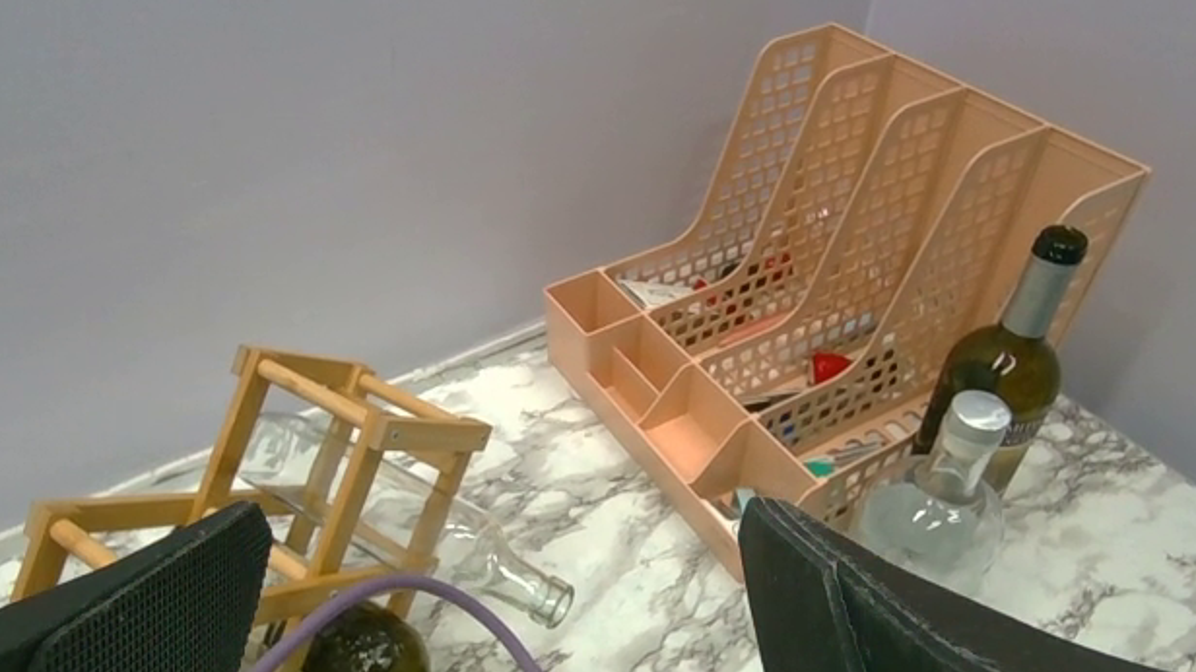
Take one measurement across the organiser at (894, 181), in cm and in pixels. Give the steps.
Physical size: about 41.8 cm
Edges: (622, 442), (1013, 107)
Size in the image = sqrt((1013 - 622)^2 + (442 - 107)^2) = 515 px
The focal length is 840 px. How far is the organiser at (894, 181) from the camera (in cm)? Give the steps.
Distance from the camera = focal length * physical size / size in the image = 840 * 41.8 / 515 = 68.2 cm
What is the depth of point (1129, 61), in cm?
69.7
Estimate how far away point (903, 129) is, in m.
0.682
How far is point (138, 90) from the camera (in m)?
0.586
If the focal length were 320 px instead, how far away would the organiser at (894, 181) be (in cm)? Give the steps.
Distance from the camera = focal length * physical size / size in the image = 320 * 41.8 / 515 = 26.0 cm
